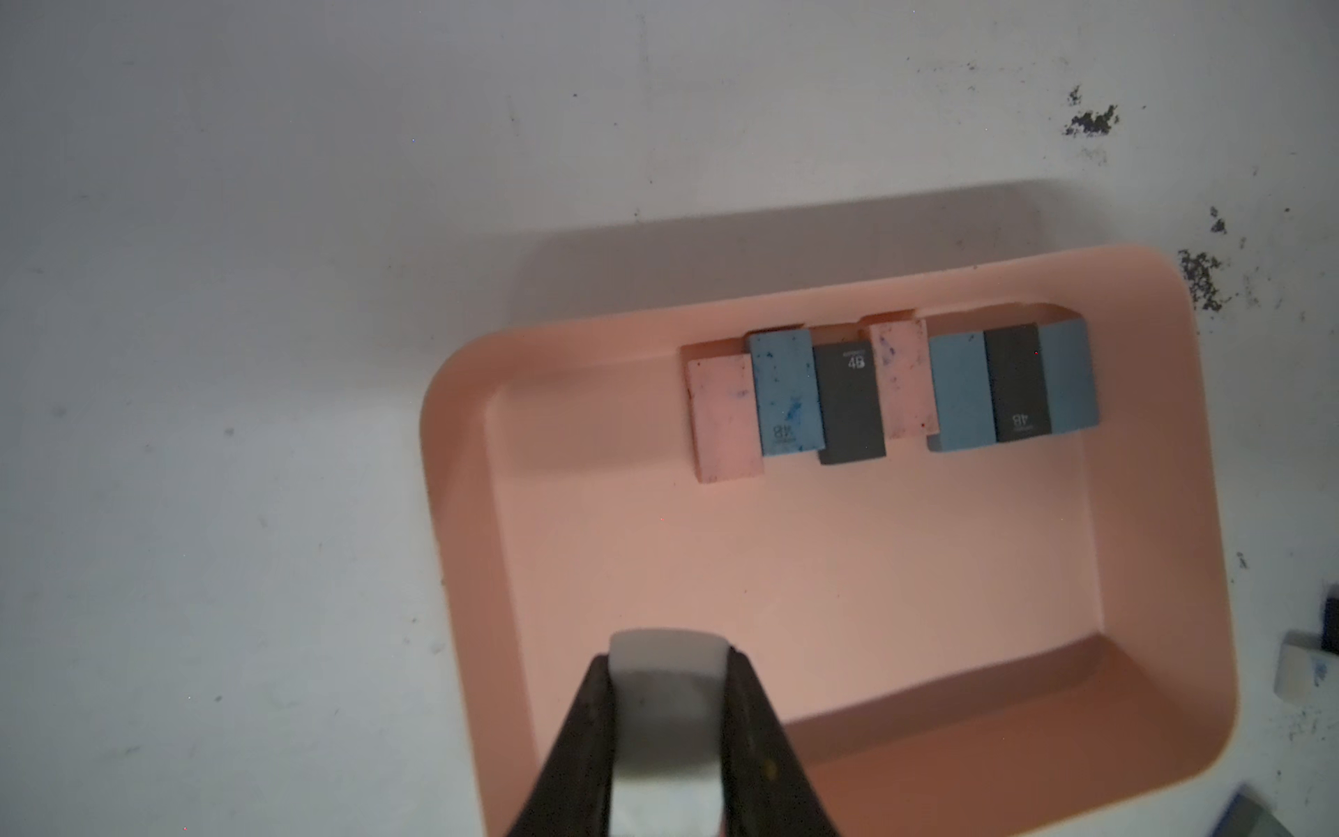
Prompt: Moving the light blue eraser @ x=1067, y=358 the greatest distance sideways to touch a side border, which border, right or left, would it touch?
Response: Left.

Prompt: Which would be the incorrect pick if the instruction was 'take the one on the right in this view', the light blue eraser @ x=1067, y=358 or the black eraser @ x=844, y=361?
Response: The black eraser.

